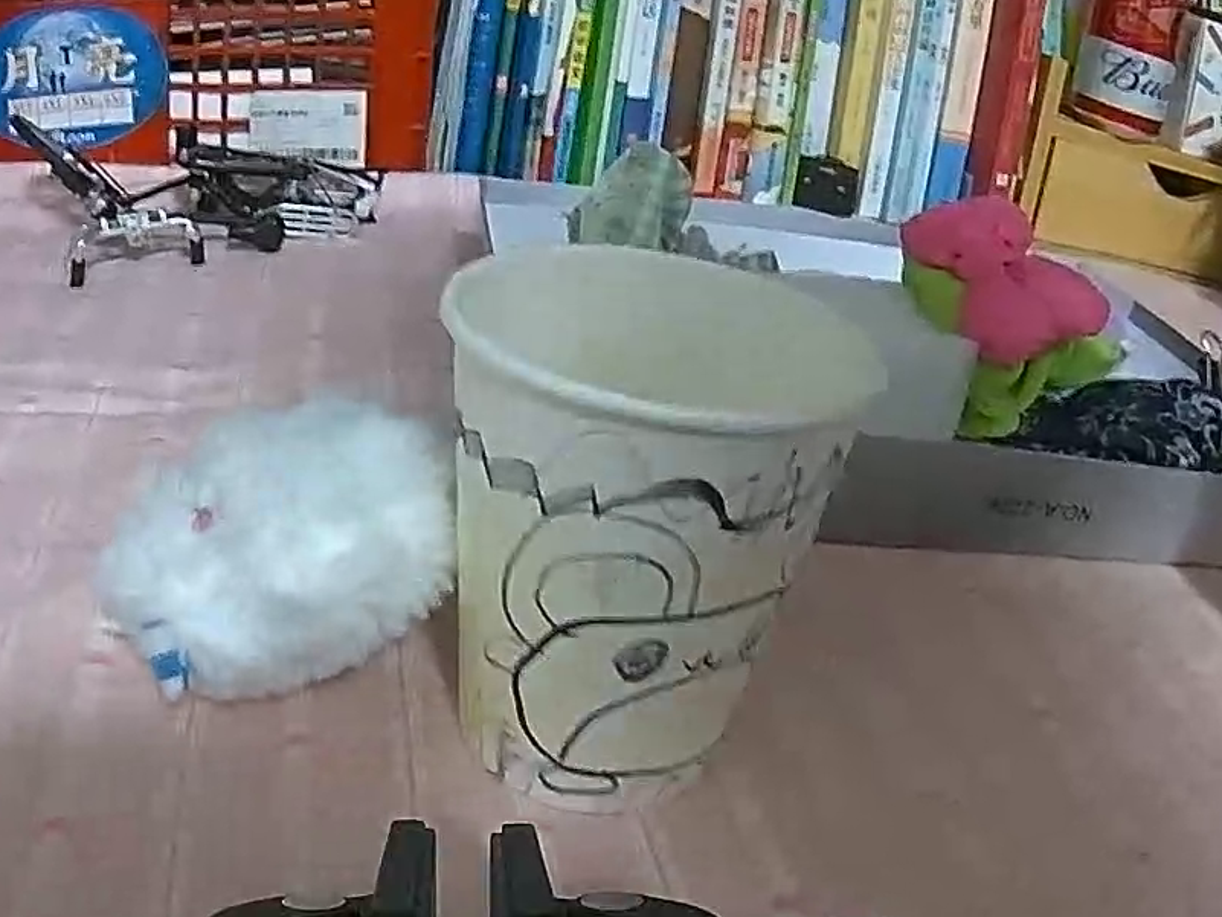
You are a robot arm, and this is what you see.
Prompt: How much does the scribbled paper cup at (659, 414) measure along its longest side? Tell me briefly.
Response: 10.2 centimeters.

Prompt: Is the scribbled paper cup at (659, 414)'s width under 10 centimeters?
Response: yes

